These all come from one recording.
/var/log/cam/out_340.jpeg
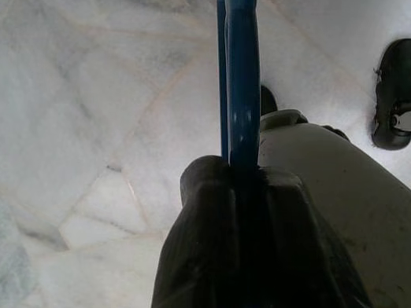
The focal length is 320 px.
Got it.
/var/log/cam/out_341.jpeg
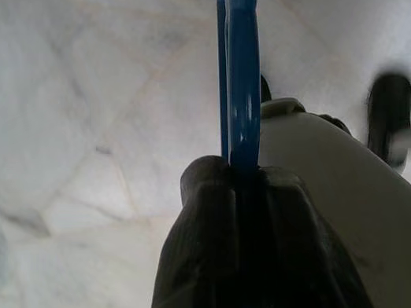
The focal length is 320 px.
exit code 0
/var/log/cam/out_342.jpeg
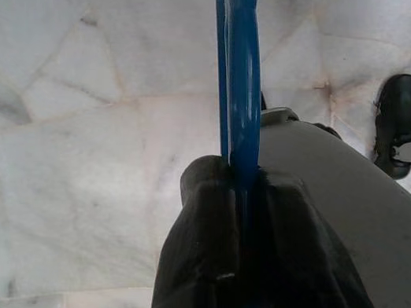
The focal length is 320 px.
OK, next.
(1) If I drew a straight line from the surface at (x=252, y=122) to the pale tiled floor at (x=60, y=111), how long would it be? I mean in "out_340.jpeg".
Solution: 62.7cm
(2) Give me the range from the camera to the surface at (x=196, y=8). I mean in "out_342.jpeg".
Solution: 56.8cm
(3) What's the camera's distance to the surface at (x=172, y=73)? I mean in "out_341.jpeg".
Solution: 57.9cm
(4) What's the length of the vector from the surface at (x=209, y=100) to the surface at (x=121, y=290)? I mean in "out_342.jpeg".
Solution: 48.6cm
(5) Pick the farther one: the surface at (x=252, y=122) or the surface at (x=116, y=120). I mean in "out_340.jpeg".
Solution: the surface at (x=116, y=120)
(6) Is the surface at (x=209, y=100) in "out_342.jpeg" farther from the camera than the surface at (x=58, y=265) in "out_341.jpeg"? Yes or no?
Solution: no
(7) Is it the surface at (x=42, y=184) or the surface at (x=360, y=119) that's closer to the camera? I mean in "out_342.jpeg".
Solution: the surface at (x=360, y=119)
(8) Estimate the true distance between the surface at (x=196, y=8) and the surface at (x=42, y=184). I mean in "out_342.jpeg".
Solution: 49.1cm
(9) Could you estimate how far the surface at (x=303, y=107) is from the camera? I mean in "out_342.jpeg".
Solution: 60.1cm
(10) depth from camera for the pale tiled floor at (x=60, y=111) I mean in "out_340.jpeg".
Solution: 62.8cm
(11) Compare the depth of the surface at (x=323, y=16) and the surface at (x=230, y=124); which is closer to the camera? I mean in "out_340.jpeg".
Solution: the surface at (x=230, y=124)
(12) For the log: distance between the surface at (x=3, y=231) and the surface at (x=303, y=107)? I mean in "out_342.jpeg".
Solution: 71.4cm
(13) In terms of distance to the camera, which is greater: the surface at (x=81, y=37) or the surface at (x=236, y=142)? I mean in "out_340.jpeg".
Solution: the surface at (x=81, y=37)
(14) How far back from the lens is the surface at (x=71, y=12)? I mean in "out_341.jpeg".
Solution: 57.3cm
